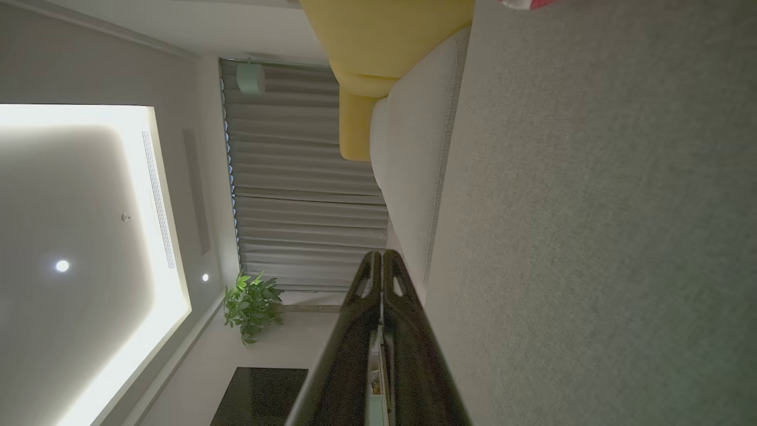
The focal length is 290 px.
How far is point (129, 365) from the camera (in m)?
2.490
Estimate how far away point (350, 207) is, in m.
3.920
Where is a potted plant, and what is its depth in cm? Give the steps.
Location: (251, 299)
Edge pixels: (224, 308), (278, 308)
Apparent size = 278 - 224 = 54 px
True size ~ 61.6 cm
Depth = focal length * true size / apparent size = 290 * 61.6 / 54 = 330.8 cm
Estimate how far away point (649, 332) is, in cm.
11.7
